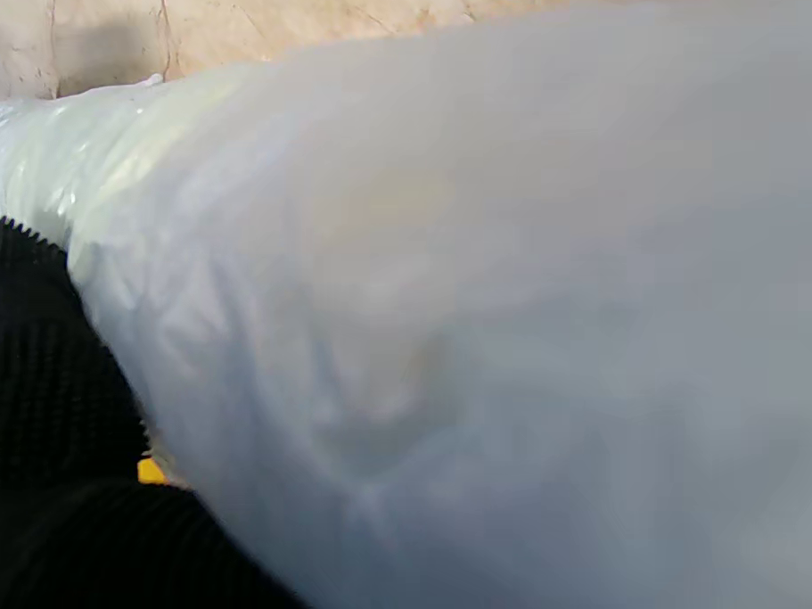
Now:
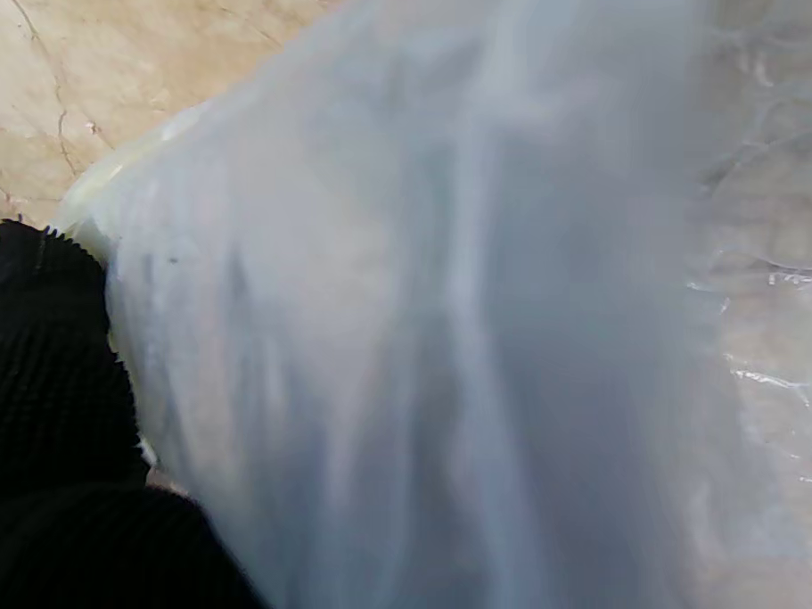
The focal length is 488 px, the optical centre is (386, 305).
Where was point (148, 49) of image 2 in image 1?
[274, 45]
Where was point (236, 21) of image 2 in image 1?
[379, 33]
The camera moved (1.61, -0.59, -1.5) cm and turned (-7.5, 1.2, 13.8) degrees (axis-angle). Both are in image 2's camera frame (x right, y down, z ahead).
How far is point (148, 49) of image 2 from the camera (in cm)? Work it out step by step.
In image 1: (274, 45)
Lens distortion: small
Corrected for the turn = (274, 45) rotated by (7.5, -1.2, -13.8) degrees = (182, -5)
Disparity in y = -5 − 49 = -54 px
Pixels from centre = -5 − 305 = -310 px
Depth = (focal length × move down − pixels from centre × move ahead) / disparity = (488 × (-0.59) − (-310) × (-1.5)) / (-54) = (-287.92 − 465) / (-54) = -752.92 / (-54) = 13.9 cm
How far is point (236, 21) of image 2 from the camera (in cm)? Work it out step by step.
In image 1: (379, 33)
Lens distortion: small
Corrected for the turn = (379, 33) rotated by (7.5, -1.2, -13.8) degrees = (289, -46)
Disparity in y = -46 − 21 = -67 px
Pixels from centre = -46 − 305 = -351 px
Depth = (focal length × move down − pixels from centre × move ahead) / disparity = (488 × (-0.59) − (-351) × (-1.5)) / (-67) = (-287.92 − 526.5) / (-67) = -814.42 / (-67) = 12.2 cm
